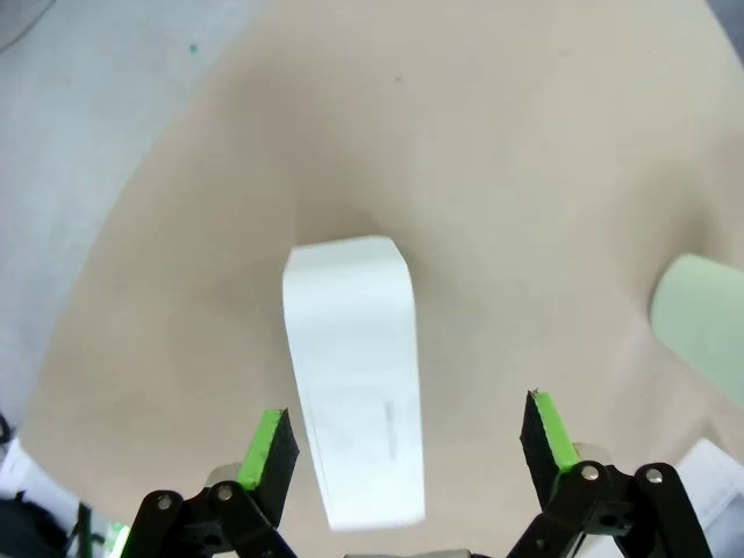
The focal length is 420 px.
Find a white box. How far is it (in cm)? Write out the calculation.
Location: (355, 371)
Edge pixels: (299, 393), (419, 376)
Apparent span = sqrt((419 - 299)^2 + (393 - 376)^2) = 121 px
Actual span ≈ 4.7 cm
Distance from the camera = focal length * actual span / apparent span = 420 * 4.7 / 121 = 16.3 cm
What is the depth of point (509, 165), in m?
0.213
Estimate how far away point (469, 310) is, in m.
0.235
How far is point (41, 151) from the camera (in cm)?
89.0
